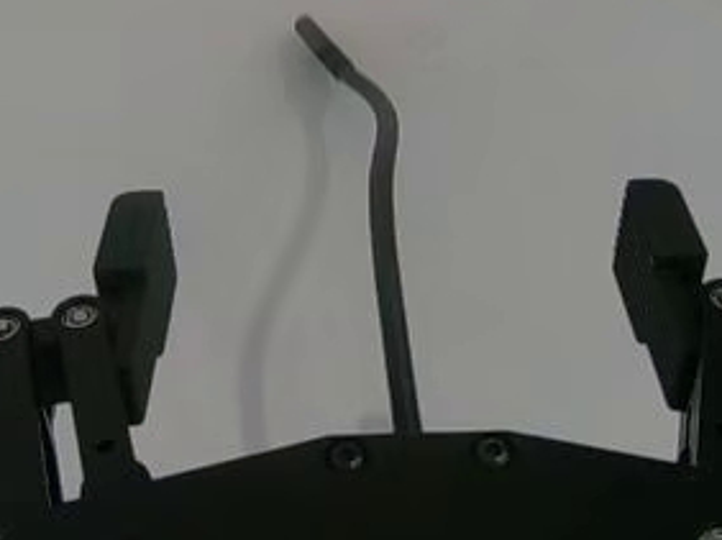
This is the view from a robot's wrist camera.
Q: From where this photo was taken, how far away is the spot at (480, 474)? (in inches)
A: 4.5 inches
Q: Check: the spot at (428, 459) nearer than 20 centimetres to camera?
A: yes
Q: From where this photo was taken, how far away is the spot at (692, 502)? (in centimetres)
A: 11.1 centimetres
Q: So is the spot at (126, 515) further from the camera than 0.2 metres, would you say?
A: no
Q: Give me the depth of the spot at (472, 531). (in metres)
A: 0.110 metres
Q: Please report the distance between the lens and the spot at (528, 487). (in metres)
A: 0.114 metres
